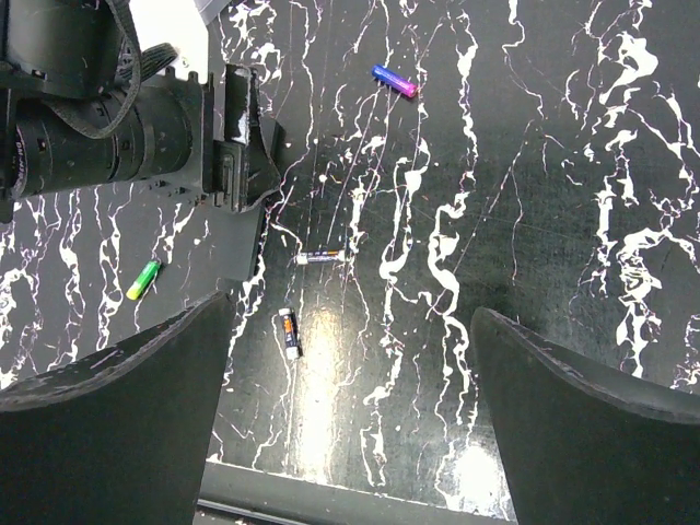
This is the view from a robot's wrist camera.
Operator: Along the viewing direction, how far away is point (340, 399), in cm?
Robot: 35.1 centimeters
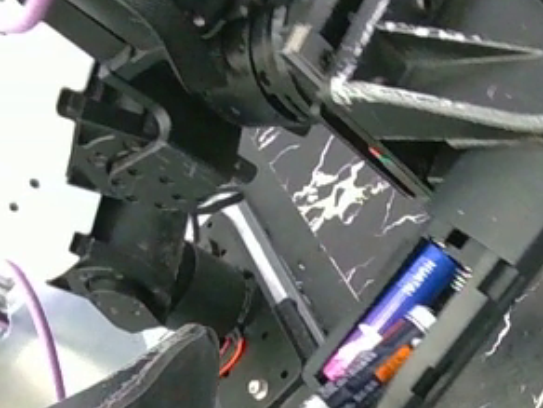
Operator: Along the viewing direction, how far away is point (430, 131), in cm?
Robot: 18.8 centimeters
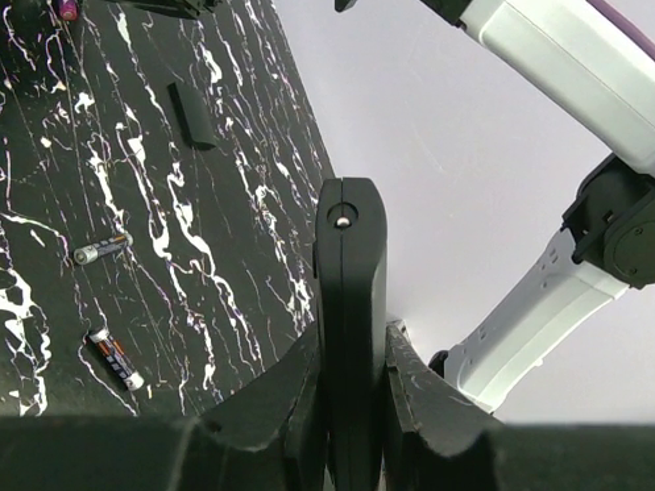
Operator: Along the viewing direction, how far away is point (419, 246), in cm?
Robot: 84.1 centimeters
